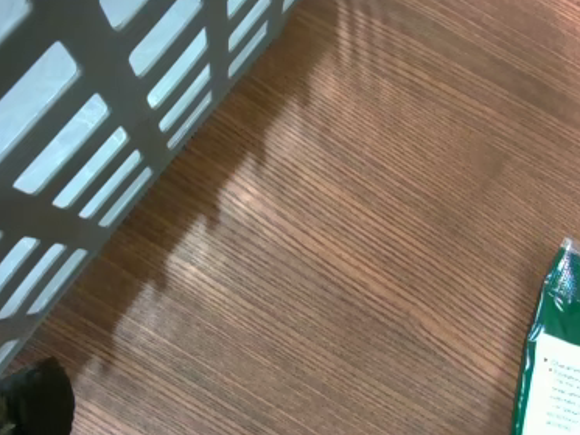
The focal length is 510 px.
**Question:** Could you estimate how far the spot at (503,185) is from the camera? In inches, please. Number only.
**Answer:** 9

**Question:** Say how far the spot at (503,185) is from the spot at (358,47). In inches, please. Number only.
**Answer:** 4

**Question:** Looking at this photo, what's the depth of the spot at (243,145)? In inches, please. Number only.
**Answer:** 10

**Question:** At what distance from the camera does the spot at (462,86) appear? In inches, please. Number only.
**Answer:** 10

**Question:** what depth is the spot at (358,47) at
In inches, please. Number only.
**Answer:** 10

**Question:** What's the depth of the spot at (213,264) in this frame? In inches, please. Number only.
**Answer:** 9

